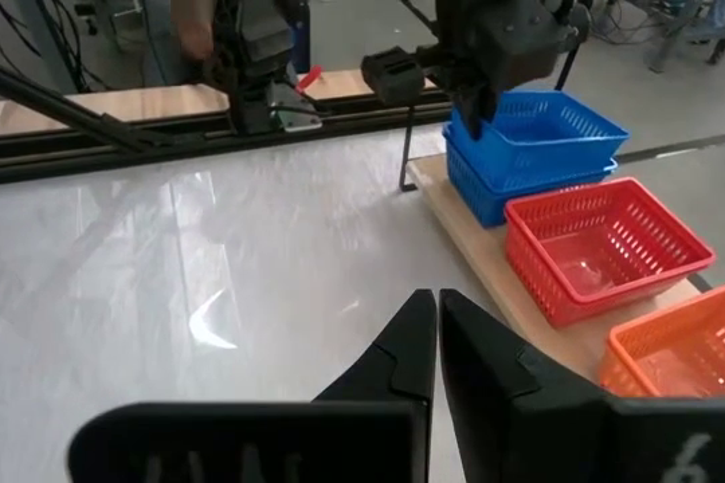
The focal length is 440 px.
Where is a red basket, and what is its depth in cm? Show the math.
Position in the image: (602, 248)
Opposite edges: (516, 270), (674, 216)
Size in the image = sqrt((674 - 516)^2 + (270 - 216)^2) = 167 px
Physical size ≈ 16.0 cm
Distance = focal length * physical size / size in the image = 440 * 16.0 / 167 = 42.2 cm
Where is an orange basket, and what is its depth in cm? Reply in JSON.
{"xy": [721, 346], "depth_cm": 38.0}
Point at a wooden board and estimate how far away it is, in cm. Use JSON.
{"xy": [575, 344], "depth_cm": 37.4}
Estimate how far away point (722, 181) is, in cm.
215.8
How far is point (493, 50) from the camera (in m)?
0.29
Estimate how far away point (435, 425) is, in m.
0.35
